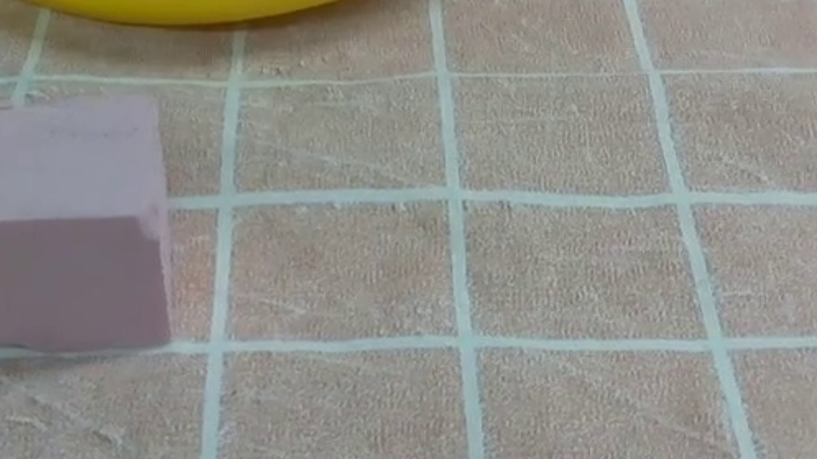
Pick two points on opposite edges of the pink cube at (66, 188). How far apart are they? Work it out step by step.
True size ~ 4.8 cm
Edges: (63, 99), (73, 351)
Apparent size = sqrt((73 - 63)**2 + (351 - 99)**2) = 252 px
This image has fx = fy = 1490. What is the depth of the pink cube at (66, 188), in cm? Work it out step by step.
Distance = focal length * true size / apparent size = 1490 * 4.8 / 252 = 28.4 cm
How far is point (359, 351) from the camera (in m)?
0.28
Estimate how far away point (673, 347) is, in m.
0.28
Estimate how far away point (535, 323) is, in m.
0.29
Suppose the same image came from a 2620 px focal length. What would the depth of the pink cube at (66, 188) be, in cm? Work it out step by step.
Distance = focal length * true size / apparent size = 2620 * 4.8 / 252 = 49.9 cm
